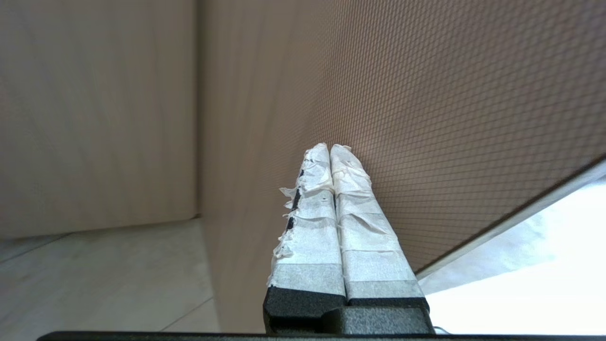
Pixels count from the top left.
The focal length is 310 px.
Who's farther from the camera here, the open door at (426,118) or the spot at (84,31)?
The spot at (84,31) is further away.
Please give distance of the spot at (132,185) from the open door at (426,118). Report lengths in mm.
About 673 millimeters apart.
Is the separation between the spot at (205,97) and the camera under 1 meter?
Yes.
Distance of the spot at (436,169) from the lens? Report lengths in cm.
Maybe 12.5 centimeters.
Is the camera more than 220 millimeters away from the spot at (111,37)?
Yes.
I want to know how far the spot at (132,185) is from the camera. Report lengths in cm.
Roughly 65.0 centimeters from the viewpoint.
